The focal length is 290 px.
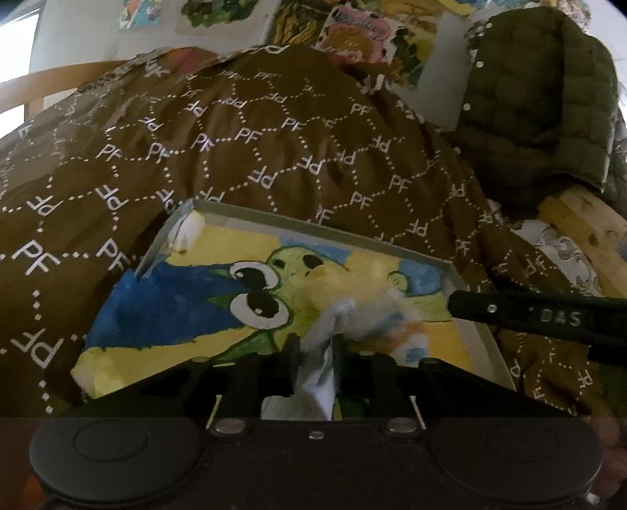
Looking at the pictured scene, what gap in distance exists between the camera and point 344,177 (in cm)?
42.9

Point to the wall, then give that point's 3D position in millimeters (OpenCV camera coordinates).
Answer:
[446, 82], at (471, -689, 830)

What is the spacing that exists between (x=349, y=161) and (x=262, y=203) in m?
0.157

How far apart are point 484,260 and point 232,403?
1.570ft

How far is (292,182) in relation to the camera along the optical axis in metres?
0.389

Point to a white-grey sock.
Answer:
[321,376]

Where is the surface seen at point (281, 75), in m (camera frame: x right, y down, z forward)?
(-0.067, -0.366, 0.458)

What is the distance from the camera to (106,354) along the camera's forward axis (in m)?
0.154

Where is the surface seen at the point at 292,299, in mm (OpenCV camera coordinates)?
(-25, 28, 293)

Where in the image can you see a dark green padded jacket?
(540, 90)

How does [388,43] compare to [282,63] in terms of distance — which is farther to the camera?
[388,43]

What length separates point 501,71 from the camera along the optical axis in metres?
0.519

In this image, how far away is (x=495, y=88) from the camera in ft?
1.811

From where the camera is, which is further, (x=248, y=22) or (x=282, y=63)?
(x=248, y=22)

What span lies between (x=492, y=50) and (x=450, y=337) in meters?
0.771

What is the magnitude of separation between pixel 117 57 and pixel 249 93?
2.644 ft

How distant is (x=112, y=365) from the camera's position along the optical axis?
153mm

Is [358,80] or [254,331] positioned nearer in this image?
[254,331]

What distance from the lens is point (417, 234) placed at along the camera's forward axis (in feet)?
1.463

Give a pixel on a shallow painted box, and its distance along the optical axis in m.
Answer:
(164, 306), 0.231 m

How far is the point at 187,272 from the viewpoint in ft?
0.902
